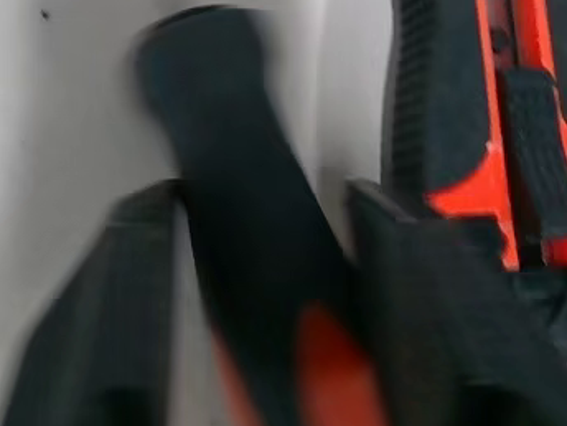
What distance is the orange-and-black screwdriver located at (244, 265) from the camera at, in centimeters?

The orange-and-black screwdriver located at (244, 265) sits about 9 cm away.

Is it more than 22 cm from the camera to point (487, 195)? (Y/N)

N.

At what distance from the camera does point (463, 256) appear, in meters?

It's 0.08 m away.

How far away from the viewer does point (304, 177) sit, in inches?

Depth: 4 in.

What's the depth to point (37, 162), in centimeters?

Approximately 10 cm.

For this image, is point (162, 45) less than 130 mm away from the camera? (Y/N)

Y.

